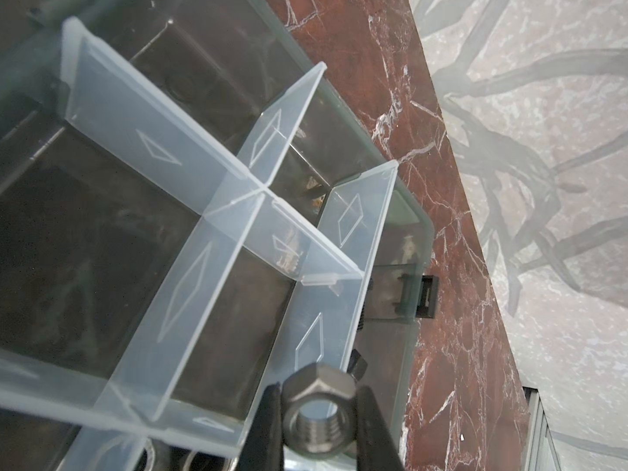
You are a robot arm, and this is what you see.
What lateral offset separates the nut near [315, 437] from the gripper's fingertips? Measure in cm. Leave out the unit. Use signs: + is right.
-0.4
